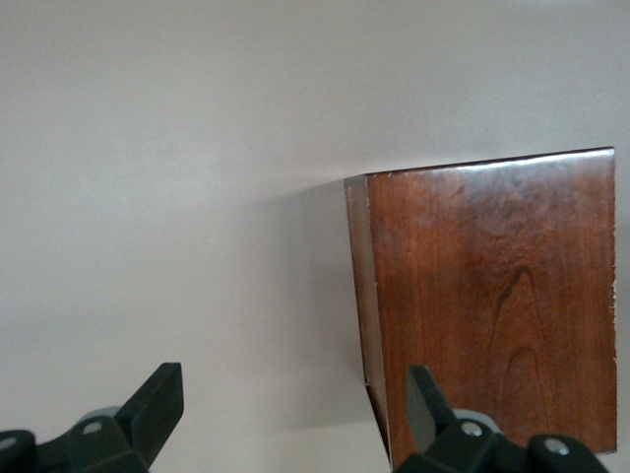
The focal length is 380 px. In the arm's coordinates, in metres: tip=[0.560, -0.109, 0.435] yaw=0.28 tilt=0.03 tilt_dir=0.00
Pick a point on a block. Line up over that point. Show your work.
Block: pixel (484, 260)
Going straight down, the gripper lands at: (303, 253)
Offset right in the picture ≈ 0.191 m
Offset up in the picture ≈ 0.016 m
Picture right, in the arm's axes = (cos(yaw), sin(yaw)) = (cos(0.28), sin(0.28)) = (0.961, 0.276)
Picture up, in the arm's axes = (-sin(yaw), cos(yaw)) = (-0.276, 0.961)
Move = offset right × picture right + offset up × picture up = 0.191 × (0.961, 0.276) + 0.016 × (-0.276, 0.961) = (0.179, 0.068) m
Target = tip + move = (0.560, -0.109) + (0.179, 0.068) = (0.739, -0.041) m
Length of the move = √(0.179² + 0.068²) = 0.191 m
Lined up before the move (within 0.02 m)? 0.191 ≥ 0.02, so no
